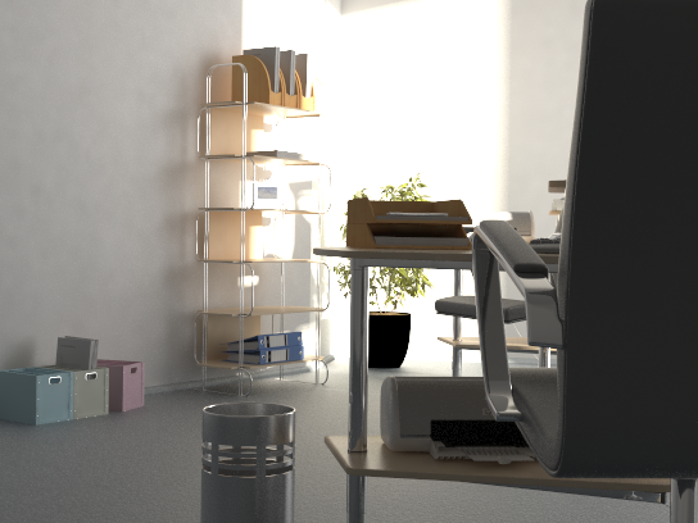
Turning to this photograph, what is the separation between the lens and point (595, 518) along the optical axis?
3.12 m

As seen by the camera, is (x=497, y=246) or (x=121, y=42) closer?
(x=497, y=246)

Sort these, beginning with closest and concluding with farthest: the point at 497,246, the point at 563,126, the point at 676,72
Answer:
the point at 676,72 < the point at 497,246 < the point at 563,126

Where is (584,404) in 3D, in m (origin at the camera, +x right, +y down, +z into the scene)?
(0.29, 0.18, 1.41)

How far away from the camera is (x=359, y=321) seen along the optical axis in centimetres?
251

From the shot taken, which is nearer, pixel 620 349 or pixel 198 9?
pixel 620 349

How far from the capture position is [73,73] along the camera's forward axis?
16.3ft

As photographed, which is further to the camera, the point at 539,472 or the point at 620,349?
the point at 539,472

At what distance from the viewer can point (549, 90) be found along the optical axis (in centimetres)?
688

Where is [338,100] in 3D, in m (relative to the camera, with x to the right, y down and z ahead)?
(-0.07, -1.00, 7.05)

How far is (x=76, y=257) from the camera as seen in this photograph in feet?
16.4

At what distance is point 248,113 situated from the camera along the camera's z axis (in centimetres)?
574

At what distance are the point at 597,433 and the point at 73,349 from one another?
11.9ft

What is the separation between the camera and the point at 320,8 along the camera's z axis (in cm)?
645

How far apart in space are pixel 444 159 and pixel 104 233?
8.42ft

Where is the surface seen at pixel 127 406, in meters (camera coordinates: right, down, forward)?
(-0.94, 0.62, 4.85)

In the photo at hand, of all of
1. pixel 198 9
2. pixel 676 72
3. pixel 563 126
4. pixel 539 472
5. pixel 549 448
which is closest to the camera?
pixel 676 72

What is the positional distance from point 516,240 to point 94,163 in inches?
147

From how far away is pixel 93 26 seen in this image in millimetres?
5048

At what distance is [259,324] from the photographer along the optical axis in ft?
19.4

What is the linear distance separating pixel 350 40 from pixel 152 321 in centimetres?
255

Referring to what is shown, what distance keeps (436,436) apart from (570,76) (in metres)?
4.70

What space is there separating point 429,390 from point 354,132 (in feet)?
15.4
